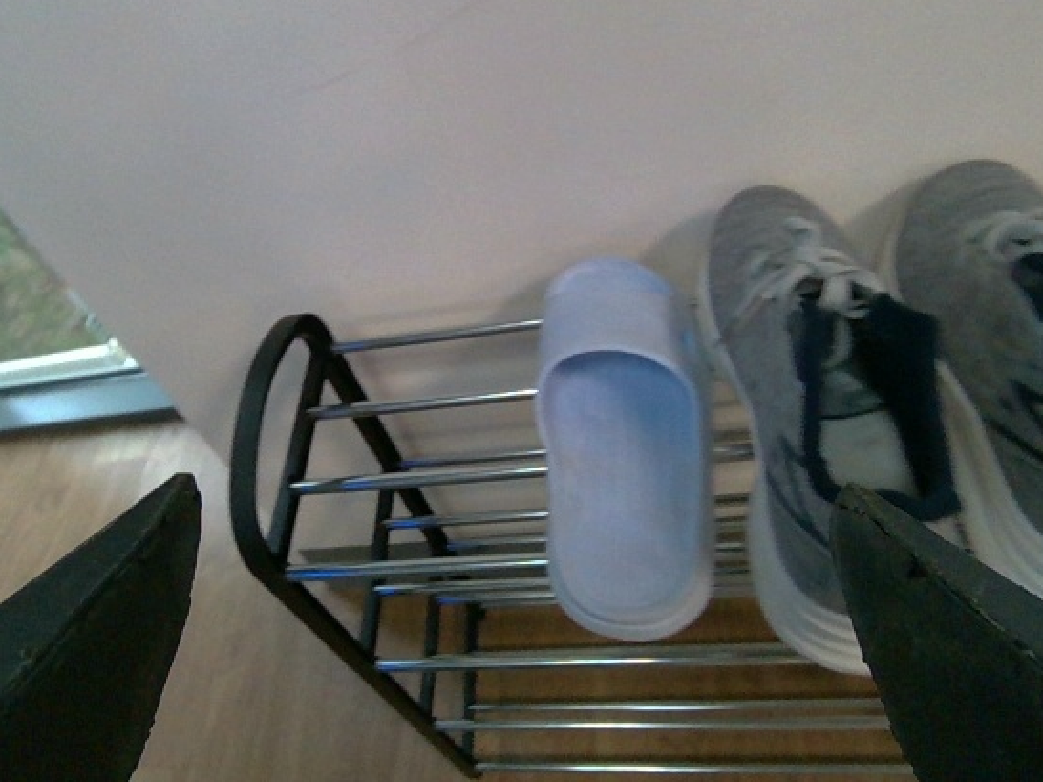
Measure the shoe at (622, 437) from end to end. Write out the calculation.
Physical size ≈ 20.2 cm
Edge pixels: (609, 258), (638, 639)
Size in pixels = √((638 − 609)² + (639 − 258)²) = 382 px
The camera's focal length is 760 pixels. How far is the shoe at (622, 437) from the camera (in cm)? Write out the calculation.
Depth = focal length × physical size / size in pixels = 760 × 20.2 / 382 = 40.2 cm
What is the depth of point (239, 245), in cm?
50.5
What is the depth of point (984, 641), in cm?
7.3
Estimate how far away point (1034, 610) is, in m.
0.074
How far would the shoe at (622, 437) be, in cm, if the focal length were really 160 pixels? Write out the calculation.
Depth = focal length × physical size / size in pixels = 160 × 20.2 / 382 = 8.5 cm
